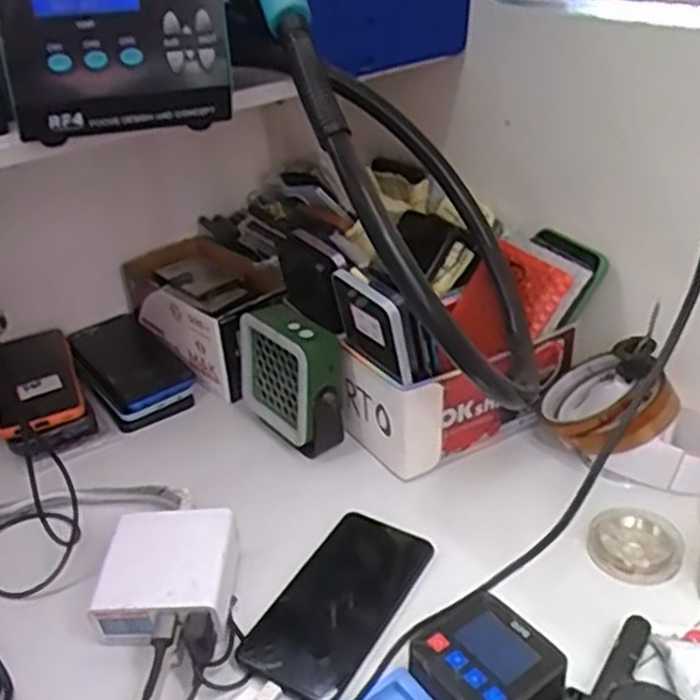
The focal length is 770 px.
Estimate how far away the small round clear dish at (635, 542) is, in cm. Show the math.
Endpoints: (586, 546), (684, 546)
Physical size: about 7.0 cm
Size in pixels = 684 - 586 = 98 px
Depth = focal length * physical size / size in pixels = 770 * 7.0 / 98 = 55.0 cm
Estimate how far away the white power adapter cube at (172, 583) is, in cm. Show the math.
Endpoints: (98, 578), (236, 578)
Physical size: about 9.6 cm
Size in pixels = 236 - 98 = 138 px
Depth = focal length * physical size / size in pixels = 770 * 9.6 / 138 = 53.6 cm
